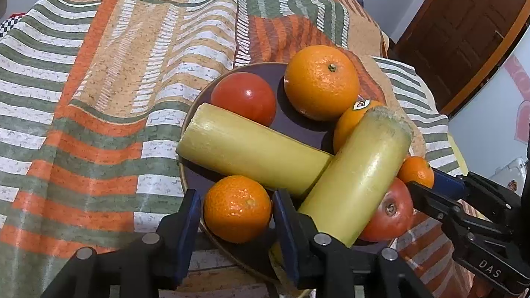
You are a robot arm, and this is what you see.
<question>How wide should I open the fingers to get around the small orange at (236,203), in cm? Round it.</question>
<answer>About 3 cm.</answer>
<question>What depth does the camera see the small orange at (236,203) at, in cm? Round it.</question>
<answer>About 10 cm.</answer>
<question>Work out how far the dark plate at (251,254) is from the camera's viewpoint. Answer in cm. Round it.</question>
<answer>About 12 cm.</answer>
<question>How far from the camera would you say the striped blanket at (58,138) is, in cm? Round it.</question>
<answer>About 12 cm.</answer>
